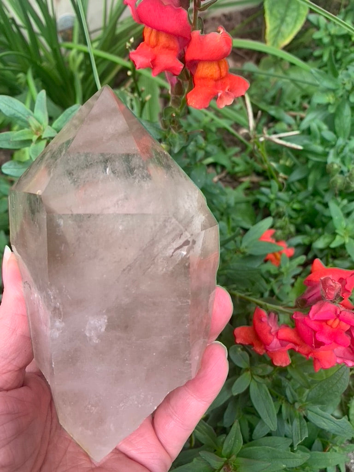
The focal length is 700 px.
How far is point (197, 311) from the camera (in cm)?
34.4
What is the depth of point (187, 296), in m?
0.34
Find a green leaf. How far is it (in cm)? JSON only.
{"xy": [263, 404], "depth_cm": 38.0}
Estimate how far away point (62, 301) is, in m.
0.33
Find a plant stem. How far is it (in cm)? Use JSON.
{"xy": [262, 303], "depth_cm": 38.9}
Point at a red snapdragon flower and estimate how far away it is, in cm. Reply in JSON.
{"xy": [212, 70], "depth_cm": 33.0}
